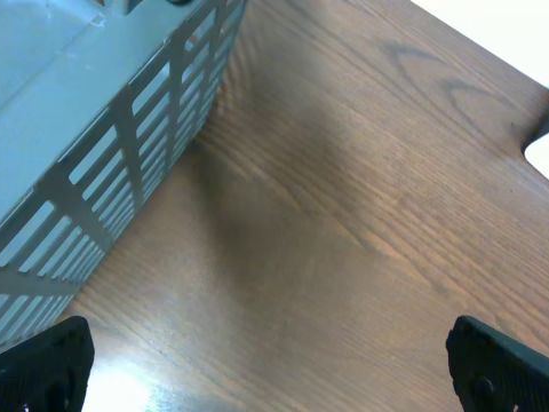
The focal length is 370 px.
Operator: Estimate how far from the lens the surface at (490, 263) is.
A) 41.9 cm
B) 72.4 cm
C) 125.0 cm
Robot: A
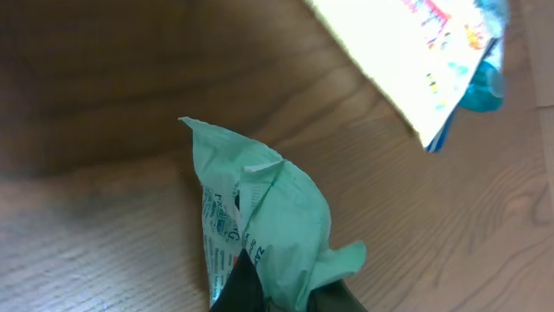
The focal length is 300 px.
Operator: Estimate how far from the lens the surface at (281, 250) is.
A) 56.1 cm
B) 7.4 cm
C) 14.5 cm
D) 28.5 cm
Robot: B
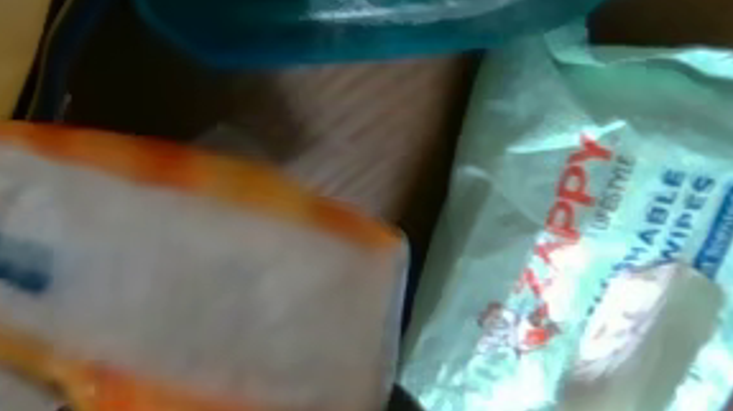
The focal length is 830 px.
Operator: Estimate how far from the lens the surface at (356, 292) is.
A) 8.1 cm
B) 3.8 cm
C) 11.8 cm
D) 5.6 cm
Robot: A
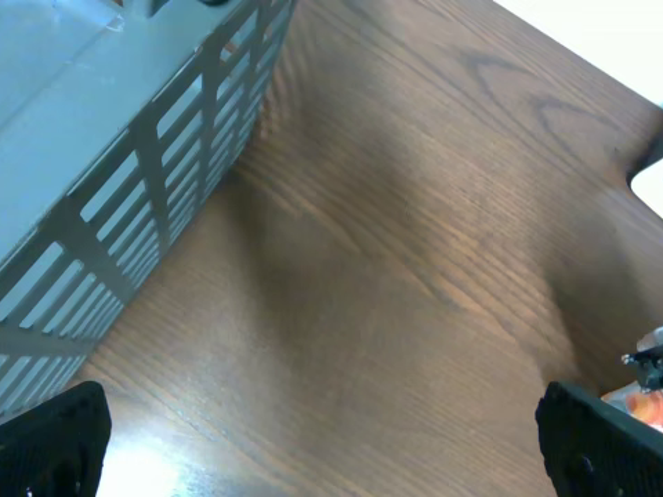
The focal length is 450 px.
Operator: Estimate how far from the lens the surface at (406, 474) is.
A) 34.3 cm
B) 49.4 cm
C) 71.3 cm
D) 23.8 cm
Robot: A
